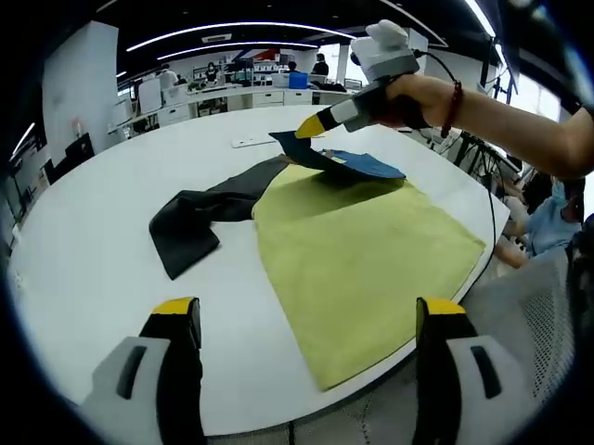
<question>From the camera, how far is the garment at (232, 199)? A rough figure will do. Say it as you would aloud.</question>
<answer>Twelve inches.</answer>
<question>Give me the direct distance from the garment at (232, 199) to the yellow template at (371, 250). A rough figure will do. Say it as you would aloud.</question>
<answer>Nine inches.</answer>
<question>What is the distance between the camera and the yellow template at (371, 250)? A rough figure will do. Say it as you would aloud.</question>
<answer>Ten inches.</answer>
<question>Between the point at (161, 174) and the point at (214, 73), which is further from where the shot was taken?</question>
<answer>The point at (214, 73).</answer>
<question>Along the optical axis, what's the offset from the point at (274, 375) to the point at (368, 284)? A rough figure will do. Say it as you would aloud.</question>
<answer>Three inches.</answer>
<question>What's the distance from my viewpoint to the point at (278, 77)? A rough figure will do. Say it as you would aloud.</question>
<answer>Ninety-three inches.</answer>
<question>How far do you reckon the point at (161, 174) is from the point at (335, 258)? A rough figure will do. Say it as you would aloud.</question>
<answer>Eighteen inches.</answer>
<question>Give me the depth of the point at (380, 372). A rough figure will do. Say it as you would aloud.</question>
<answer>Five inches.</answer>
